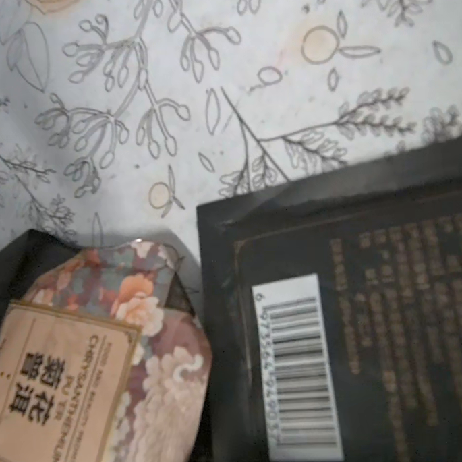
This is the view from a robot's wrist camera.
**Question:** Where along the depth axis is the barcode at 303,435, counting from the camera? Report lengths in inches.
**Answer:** 3.7in

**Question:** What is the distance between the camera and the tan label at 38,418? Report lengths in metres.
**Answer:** 0.109m

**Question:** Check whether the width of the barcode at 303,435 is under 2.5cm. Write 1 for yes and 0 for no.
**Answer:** 1

